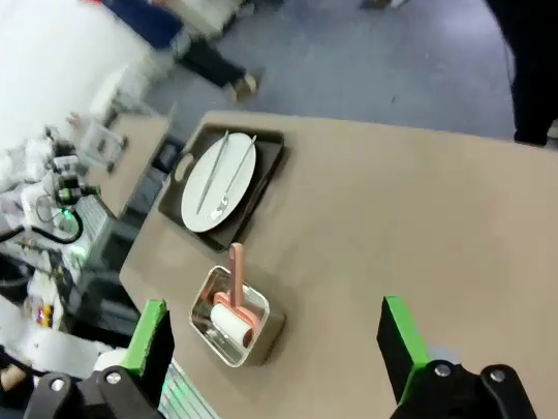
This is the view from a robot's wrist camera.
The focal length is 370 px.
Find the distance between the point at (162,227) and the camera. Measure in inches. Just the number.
39.8
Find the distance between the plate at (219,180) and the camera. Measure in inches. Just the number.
34.7
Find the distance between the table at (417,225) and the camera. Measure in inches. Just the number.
20.0
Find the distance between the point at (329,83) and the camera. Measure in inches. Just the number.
90.4
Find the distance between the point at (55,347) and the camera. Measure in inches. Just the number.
29.6
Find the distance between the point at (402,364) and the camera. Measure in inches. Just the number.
4.1
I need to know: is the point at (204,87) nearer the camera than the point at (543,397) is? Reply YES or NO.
NO
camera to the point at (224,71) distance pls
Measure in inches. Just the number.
114.7
